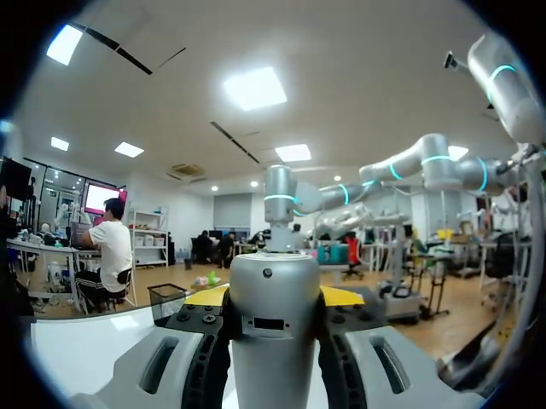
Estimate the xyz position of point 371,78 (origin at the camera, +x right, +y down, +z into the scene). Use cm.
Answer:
(104.9, -147.6, 140.7)

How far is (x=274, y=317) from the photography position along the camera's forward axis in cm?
7.1

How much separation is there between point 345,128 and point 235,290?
298.0 cm

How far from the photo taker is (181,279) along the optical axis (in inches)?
124.61

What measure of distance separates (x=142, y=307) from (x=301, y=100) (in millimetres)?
2429

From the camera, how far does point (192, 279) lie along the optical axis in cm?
329.9

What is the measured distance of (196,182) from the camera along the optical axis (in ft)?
16.526

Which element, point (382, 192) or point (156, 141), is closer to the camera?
point (382, 192)

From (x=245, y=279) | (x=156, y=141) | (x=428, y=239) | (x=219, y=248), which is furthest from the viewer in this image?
(x=219, y=248)

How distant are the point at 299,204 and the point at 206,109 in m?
2.243

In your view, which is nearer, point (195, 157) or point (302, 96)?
point (302, 96)

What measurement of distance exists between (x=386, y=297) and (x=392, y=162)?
5.674 ft

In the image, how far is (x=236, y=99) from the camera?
184.4 cm

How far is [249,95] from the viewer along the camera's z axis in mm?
1784

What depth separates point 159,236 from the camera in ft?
14.174

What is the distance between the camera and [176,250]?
4795mm

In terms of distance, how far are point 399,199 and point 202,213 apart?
607.0cm

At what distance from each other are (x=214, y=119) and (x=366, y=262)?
462.2 cm

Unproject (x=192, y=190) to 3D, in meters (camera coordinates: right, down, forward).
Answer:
(-2.830, -0.679, 5.526)

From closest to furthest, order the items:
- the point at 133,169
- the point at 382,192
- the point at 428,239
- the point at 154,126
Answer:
the point at 382,192, the point at 154,126, the point at 428,239, the point at 133,169

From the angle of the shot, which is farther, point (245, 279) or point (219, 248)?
point (219, 248)

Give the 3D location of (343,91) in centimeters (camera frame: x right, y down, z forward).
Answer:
(79.2, -143.7, 172.4)

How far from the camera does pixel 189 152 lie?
3.260 metres
